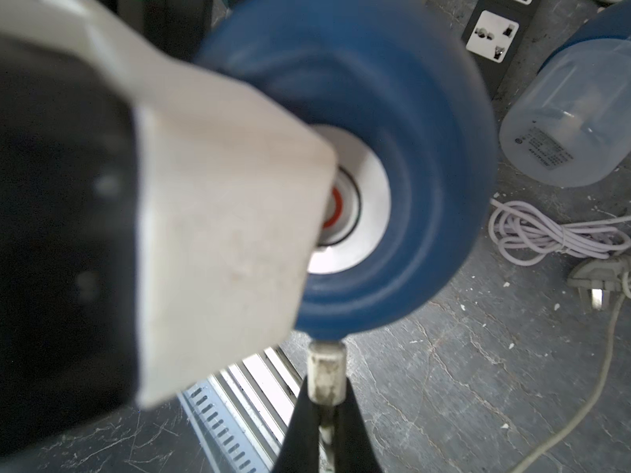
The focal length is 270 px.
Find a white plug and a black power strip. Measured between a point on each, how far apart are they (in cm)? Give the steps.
White plug: pixel (326, 365), depth ~ 7.2 cm
Black power strip: pixel (496, 40), depth ~ 23.6 cm
Gap across the image ~ 24.6 cm
Depth gap = 23.6 - 7.2 = 16.4 cm
Straight-line distance = sqrt(gap across the image**2 + depth gap**2) = sqrt(24.6**2 + 16.4**2) = 29.6 cm
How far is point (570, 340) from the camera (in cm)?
26.5
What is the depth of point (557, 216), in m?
0.261
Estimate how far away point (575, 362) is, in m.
0.265
